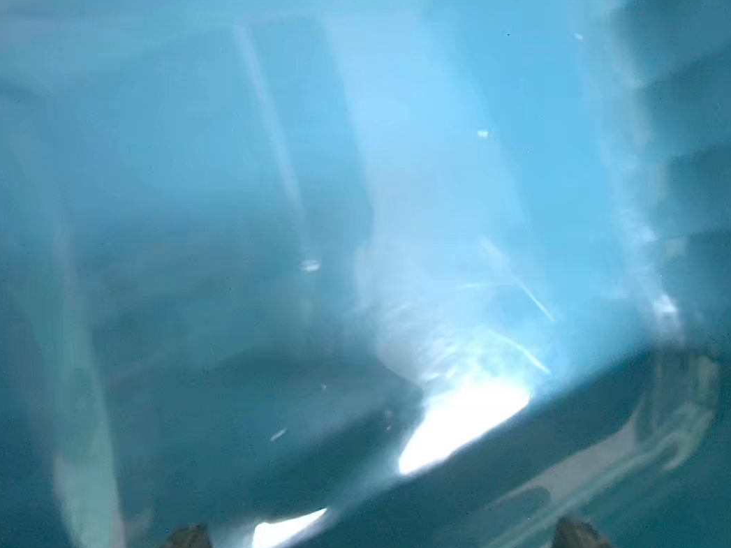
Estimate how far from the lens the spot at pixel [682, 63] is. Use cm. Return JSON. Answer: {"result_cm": 13.1}
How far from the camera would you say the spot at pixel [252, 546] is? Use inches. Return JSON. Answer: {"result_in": 4.9}
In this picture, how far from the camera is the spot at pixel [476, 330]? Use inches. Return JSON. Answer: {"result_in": 5.3}
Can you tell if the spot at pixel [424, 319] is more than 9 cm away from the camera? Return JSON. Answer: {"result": true}
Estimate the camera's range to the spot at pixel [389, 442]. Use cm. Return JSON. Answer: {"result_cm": 13.1}
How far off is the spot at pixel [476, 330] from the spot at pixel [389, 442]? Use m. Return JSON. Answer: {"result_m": 0.039}
